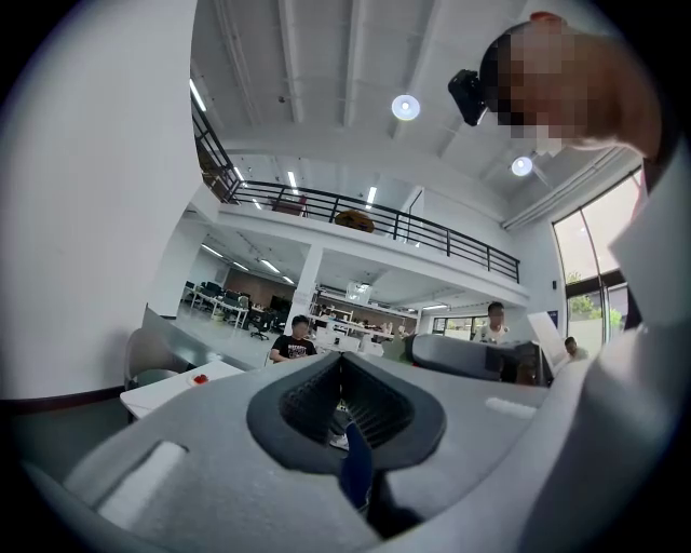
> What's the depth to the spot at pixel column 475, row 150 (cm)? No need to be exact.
Approx. 308cm
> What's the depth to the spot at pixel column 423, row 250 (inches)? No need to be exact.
Approx. 115in
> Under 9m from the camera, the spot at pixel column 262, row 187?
Yep
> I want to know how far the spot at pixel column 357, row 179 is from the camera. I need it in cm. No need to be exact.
Approx. 502cm
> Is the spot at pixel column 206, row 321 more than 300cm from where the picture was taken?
Yep
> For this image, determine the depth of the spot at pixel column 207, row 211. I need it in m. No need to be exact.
Approx. 2.59m
